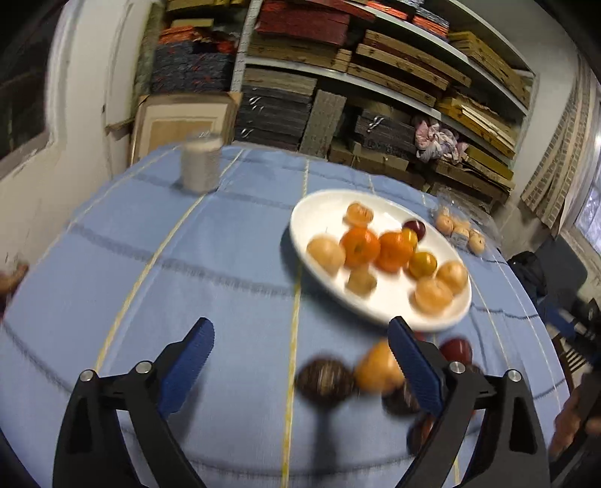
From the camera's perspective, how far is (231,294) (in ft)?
0.686

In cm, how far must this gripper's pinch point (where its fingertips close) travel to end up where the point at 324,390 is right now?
6.3

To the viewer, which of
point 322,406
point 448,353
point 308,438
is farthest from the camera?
point 448,353

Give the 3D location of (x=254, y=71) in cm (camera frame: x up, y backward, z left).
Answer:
(99.4, -93.9, 25.6)

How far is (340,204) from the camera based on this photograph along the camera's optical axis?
0.349 metres

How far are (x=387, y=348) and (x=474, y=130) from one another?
1512 millimetres

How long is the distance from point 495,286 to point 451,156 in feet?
3.627

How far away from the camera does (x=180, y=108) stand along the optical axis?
943 millimetres

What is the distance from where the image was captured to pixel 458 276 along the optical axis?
0.240 meters

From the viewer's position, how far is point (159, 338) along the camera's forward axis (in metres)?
0.156

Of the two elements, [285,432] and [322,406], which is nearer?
[285,432]

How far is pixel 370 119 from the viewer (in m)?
1.089

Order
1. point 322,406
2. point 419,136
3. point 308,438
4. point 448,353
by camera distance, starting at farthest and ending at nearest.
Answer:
point 419,136
point 448,353
point 322,406
point 308,438

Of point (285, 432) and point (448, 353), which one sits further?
point (448, 353)

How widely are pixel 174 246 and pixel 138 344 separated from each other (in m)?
0.124

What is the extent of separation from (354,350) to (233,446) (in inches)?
5.17

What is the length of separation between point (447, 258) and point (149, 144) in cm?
147.2

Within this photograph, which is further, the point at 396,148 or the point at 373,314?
the point at 396,148

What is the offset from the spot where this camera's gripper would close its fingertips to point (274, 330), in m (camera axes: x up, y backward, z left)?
(-0.030, -0.061, 0.024)

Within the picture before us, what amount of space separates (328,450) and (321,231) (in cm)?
25.0

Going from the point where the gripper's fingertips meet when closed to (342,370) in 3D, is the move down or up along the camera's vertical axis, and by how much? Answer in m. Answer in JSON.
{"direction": "down", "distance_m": 0.049}

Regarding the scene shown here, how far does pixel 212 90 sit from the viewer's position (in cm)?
100.8

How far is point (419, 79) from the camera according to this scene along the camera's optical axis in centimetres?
89.1

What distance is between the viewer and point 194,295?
19.7cm

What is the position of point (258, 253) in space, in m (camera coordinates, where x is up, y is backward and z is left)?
(0.002, -0.259, 0.049)

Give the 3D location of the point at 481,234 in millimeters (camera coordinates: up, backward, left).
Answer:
(47, -393, -394)

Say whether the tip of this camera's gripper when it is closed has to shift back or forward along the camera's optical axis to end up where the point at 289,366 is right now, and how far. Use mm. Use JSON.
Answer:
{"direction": "forward", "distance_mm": 39}
